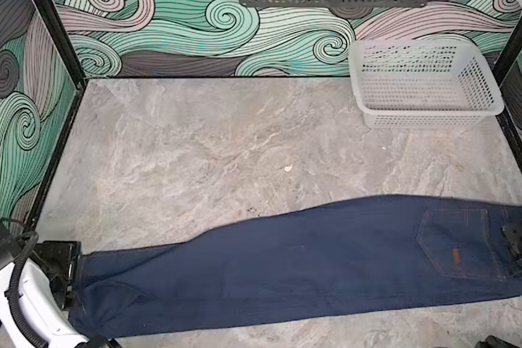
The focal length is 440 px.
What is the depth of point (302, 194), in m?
1.010
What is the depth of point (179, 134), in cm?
112.4
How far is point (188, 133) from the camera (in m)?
1.129
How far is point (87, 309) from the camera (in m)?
0.786
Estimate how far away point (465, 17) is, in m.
1.154
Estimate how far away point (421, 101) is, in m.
1.199
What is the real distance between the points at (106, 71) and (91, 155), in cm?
30.4
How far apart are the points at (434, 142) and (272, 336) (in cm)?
61.6
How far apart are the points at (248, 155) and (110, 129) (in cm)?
36.6
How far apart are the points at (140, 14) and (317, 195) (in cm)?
64.4
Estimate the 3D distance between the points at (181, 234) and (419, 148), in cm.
61.2
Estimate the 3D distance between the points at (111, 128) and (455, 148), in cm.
87.8
